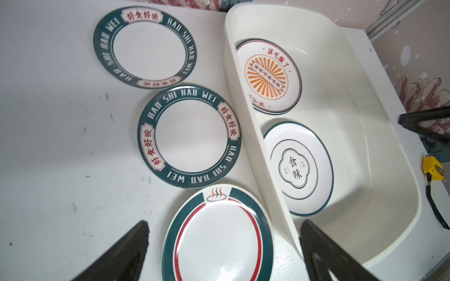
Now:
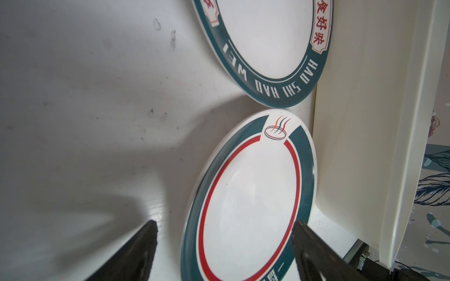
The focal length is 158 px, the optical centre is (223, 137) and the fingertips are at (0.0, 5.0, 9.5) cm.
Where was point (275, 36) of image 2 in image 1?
[201, 149]
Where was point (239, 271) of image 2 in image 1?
out of view
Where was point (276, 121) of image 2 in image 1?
[212, 192]
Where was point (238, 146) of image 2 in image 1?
[187, 216]
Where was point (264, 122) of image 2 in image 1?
[202, 196]
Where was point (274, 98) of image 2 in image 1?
[205, 181]
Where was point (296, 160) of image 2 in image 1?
[242, 206]
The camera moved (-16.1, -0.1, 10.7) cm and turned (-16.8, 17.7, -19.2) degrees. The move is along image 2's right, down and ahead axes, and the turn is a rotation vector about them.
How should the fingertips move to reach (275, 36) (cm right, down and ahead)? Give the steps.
Same point in image 1: (201, 149)
Lens distortion: small
With the camera's turn undone = (201, 149) rotated by (16.8, -17.7, 19.2) degrees = (151, 83)
Parallax in x = 151 − 275 = -124 px
Pixels from centre = 151 − 223 = -72 px
Depth = (focal length × move right − pixels from centre × move ahead) ÷ parallax = (158 × (-16.1) − (-72) × 10.7) ÷ (-124) = (-2543.8 − (-770.4)) ÷ (-124) = -1773.4 ÷ (-124) = 14.3 cm
Right of the camera ≈ 4.7 cm
Down from the camera ≈ -8.5 cm
Offset = (right, down, depth) − fingertips = (4.7, -8.5, 14.3) − (0.0, 5.0, 9.5) = (4.7, -13.5, 4.8) cm
Between the fingers? no
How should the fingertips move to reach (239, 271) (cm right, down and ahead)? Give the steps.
Same point in image 1: out of view, so can't triangulate
Estimated depth ≈ 15.1 cm
Right of the camera ≈ 1.5 cm
Down from the camera ≈ 12.1 cm
Offset = (right, down, depth) − fingertips = (1.5, 12.1, 15.1) − (0.0, 5.0, 9.5) = (1.5, 7.1, 5.6) cm
Between the fingers? no
